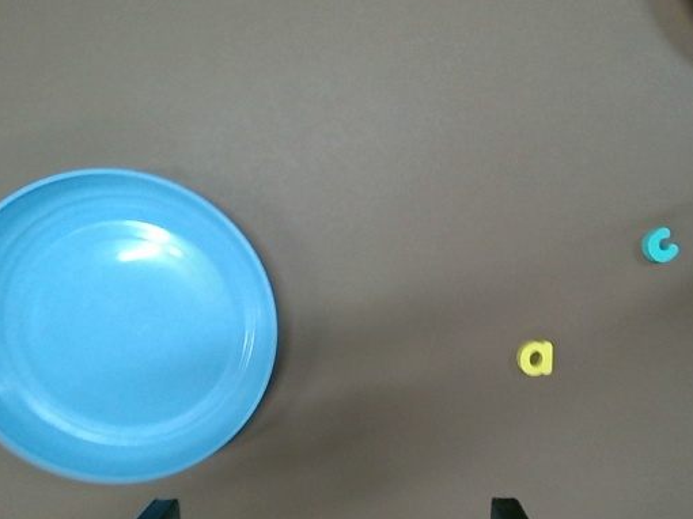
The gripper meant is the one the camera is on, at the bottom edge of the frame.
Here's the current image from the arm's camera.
forward gap from the gripper tips along the gripper's pointing direction to the blue plate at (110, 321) (millimetres): 183
tool tip to the yellow letter (millimetres): 264
the blue plate lateral offset from the jaws (millimetres; count right as positive): -160
Wrist-cam up/down from the gripper axis toward the blue plate: up
